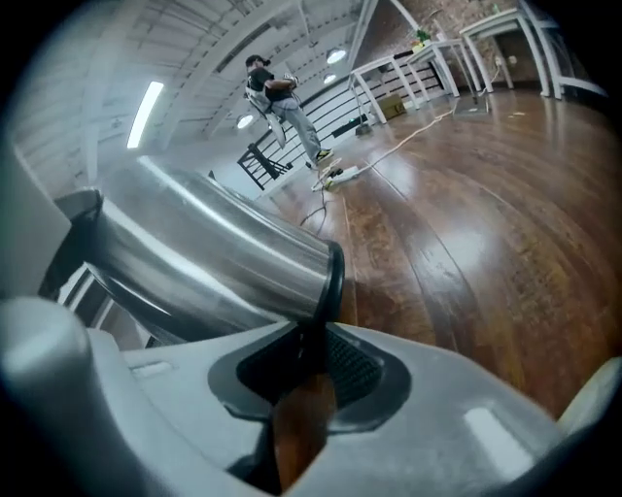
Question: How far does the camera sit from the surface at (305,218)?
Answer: I'd say 0.616 meters.

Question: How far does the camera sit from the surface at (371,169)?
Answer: I'd say 0.573 meters.

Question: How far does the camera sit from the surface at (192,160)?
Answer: I'd say 2.847 meters.

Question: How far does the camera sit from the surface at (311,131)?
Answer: I'd say 1.404 meters.

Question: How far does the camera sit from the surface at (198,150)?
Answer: I'd say 3.034 meters.

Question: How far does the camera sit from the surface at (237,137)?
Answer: I'd say 4.489 meters.

